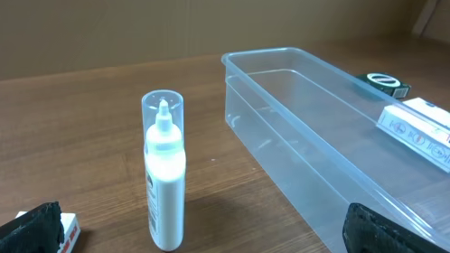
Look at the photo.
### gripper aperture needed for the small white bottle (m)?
0.028 m

